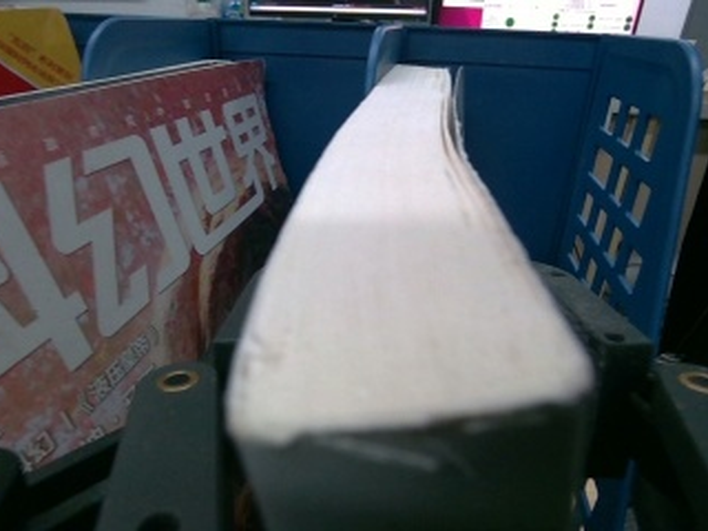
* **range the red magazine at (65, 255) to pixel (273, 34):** 143 millimeters
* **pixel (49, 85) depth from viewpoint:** 209 millimeters
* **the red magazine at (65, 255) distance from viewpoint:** 104 millimeters
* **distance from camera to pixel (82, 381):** 105 millimeters
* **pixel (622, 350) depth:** 75 millimeters
